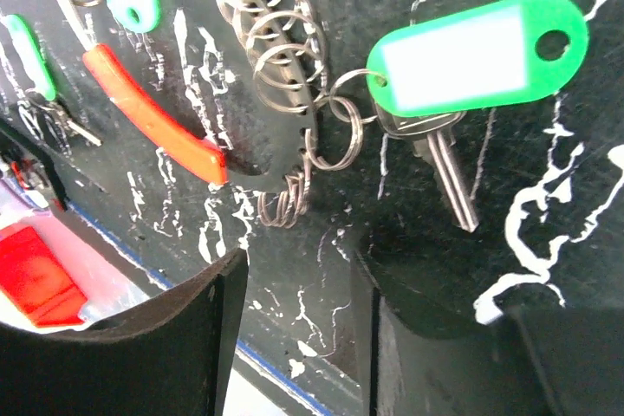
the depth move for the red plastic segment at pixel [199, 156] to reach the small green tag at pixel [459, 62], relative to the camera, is closer
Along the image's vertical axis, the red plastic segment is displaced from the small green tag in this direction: down.
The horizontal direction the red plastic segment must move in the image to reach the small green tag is right.
